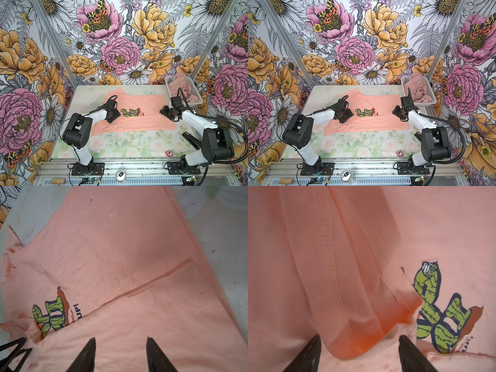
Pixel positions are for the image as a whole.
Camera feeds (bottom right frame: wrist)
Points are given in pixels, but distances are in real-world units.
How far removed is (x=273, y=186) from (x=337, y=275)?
0.061 metres

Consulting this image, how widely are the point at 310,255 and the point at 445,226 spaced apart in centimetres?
13.9

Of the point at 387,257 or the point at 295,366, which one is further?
the point at 387,257

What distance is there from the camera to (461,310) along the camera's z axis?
0.635ft

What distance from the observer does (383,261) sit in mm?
104

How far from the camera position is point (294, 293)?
3.10 inches

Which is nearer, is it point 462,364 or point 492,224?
point 492,224

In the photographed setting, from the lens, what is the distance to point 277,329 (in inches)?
3.10

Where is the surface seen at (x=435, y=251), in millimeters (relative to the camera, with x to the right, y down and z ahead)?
(69, -29, 136)

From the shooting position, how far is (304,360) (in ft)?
0.211

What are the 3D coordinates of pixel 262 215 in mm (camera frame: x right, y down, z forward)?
(-63, -34, 60)

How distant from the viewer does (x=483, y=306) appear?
0.226 m

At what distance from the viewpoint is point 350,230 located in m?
0.086

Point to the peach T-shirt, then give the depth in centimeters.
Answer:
[451,229], 13.9 centimeters

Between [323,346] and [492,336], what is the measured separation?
14.08 inches

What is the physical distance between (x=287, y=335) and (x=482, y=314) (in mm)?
299

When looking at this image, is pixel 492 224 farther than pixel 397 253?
Yes

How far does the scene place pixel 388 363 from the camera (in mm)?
137
